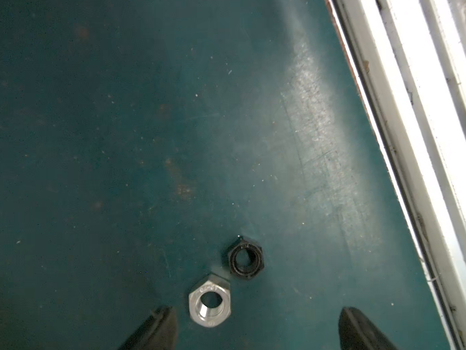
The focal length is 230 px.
* **the silver nut seen at (209,304) side relative to gripper (left/right):** left
* **end effector tip to the black nut seen at (246,258) distance (cm):** 4.9
* **tool tip to the silver nut seen at (209,304) along axis (cm):** 3.4
